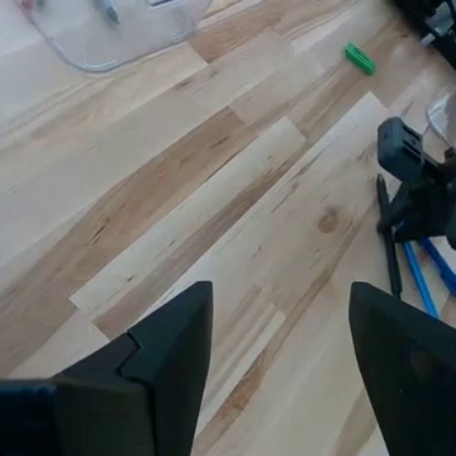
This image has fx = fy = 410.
Counting pixel columns from the left edge, does the black pen seen at [384, 229] come after the middle column? Yes
Stitching this image onto the left end of a panorama, would the black pen seen at [384, 229] sit nearer the stitch line than the far edge? Yes
